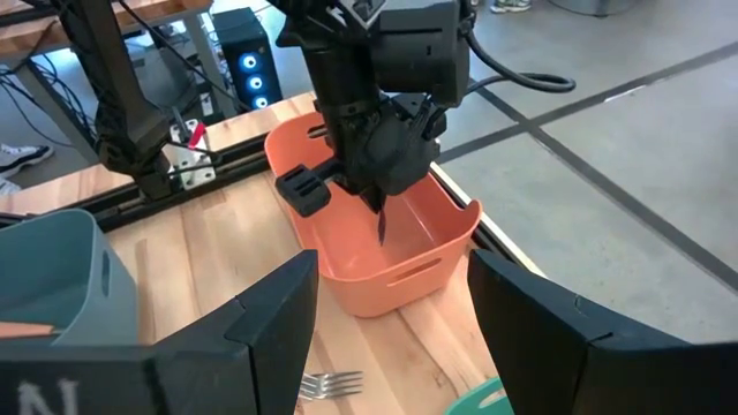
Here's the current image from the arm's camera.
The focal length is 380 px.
### The silver utensil at [324, 385] remains still. In the picture, must the orange bin at [377, 276] travel down or up to get to it?
down

### which way from the silver utensil at [324, 385] are the jaws in the image, right or left?
right

